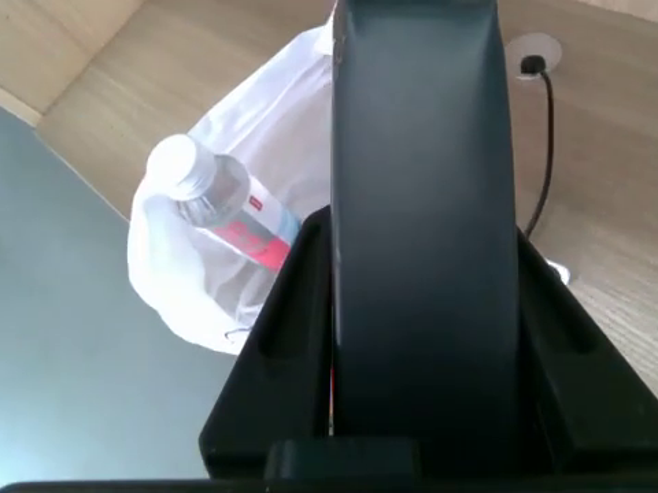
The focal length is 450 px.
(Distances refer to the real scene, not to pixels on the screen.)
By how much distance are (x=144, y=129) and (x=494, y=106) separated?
58.1 centimetres

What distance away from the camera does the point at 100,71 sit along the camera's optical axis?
674mm

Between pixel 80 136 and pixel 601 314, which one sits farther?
pixel 80 136

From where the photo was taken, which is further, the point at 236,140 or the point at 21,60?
the point at 21,60

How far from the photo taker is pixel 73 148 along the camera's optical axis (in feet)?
2.04

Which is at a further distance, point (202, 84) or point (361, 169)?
point (202, 84)

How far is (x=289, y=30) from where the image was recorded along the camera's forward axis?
57.4cm

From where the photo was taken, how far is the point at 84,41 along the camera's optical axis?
0.67 m

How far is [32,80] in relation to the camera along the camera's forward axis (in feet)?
2.16

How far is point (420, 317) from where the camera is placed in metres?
0.09

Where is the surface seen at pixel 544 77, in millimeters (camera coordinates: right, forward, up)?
(210, 419, 165)

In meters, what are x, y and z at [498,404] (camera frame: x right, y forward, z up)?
(0.032, 0.081, -0.030)

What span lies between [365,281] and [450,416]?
30 millimetres

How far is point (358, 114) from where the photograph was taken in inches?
3.48

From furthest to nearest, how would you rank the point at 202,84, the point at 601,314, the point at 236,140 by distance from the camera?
1. the point at 202,84
2. the point at 236,140
3. the point at 601,314

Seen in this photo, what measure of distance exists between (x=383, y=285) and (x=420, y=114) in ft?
0.11

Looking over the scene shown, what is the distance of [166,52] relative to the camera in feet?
2.10

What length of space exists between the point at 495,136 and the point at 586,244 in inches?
12.44

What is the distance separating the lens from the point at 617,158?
0.36 metres

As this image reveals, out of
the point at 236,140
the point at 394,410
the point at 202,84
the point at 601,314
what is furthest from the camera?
the point at 202,84

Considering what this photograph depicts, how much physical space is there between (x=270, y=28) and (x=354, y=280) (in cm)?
58.6

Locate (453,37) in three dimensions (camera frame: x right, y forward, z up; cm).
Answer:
(2.5, 8.7, 4.2)

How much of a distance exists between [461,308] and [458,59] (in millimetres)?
49
